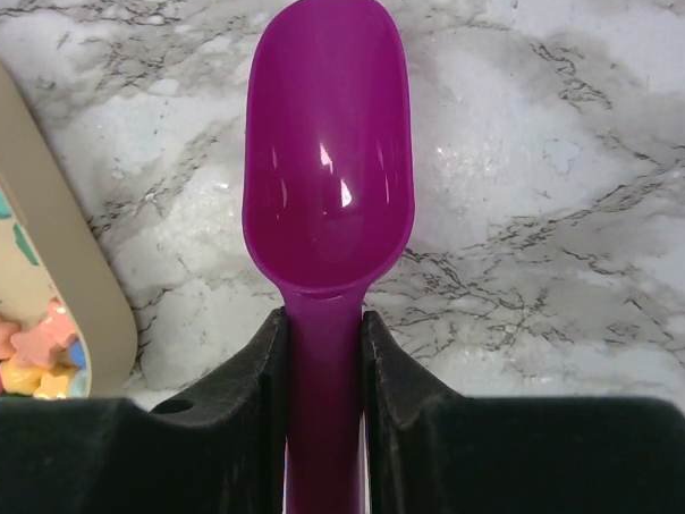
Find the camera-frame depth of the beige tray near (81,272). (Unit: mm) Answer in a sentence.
It's roughly 191 millimetres from the lens.
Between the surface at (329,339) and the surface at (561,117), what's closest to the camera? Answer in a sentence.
That's the surface at (329,339).
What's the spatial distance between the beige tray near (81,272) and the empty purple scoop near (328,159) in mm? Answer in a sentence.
The distance is about 118 millimetres.
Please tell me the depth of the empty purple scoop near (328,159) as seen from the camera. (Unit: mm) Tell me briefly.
Close to 166 millimetres.
